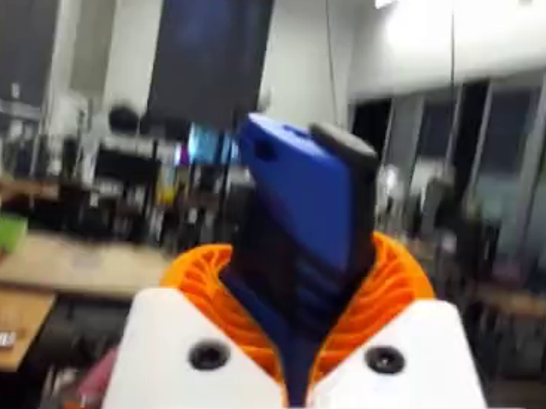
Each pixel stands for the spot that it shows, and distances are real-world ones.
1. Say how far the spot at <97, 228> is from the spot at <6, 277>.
96 centimeters
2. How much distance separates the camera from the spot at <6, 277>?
211 centimeters
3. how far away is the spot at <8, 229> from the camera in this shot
244 centimeters
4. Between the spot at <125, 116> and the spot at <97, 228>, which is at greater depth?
the spot at <125, 116>
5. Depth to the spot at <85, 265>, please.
249 centimeters
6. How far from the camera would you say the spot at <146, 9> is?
508 centimeters
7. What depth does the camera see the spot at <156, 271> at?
263 centimeters
